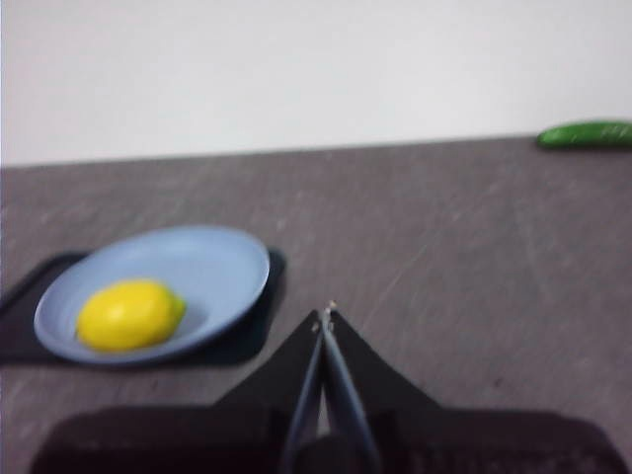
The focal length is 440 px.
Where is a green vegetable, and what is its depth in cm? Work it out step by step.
Pixel: (585, 134)
Edge pixels: (584, 121), (584, 148)
Apparent size = 148 − 121 = 27 px
Physical size ≈ 4.4 cm
Depth = focal length × physical size / apparent size = 440 × 4.4 / 27 = 71.7 cm
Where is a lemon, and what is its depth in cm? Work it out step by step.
Pixel: (128, 313)
Edge pixels: (123, 280), (135, 350)
Apparent size = √((135 − 123)² + (350 − 280)²) = 71 px
Physical size ≈ 5.7 cm
Depth = focal length × physical size / apparent size = 440 × 5.7 / 71 = 35.3 cm
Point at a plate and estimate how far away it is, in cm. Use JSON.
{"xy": [212, 268], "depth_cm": 45.9}
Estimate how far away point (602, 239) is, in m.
0.48
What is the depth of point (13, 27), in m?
0.72
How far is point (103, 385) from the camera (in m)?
0.35
